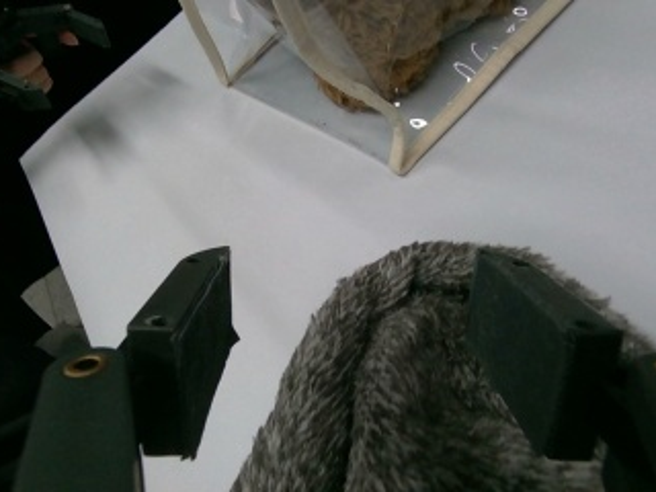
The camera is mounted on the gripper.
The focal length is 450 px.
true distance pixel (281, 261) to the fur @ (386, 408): 121 mm
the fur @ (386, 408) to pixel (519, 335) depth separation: 73 mm
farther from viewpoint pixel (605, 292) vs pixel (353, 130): pixel (353, 130)
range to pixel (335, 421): 158 mm
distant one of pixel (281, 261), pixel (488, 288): pixel (281, 261)
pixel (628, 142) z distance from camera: 202 mm
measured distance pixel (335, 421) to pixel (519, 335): 93 mm
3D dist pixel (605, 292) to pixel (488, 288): 105 mm
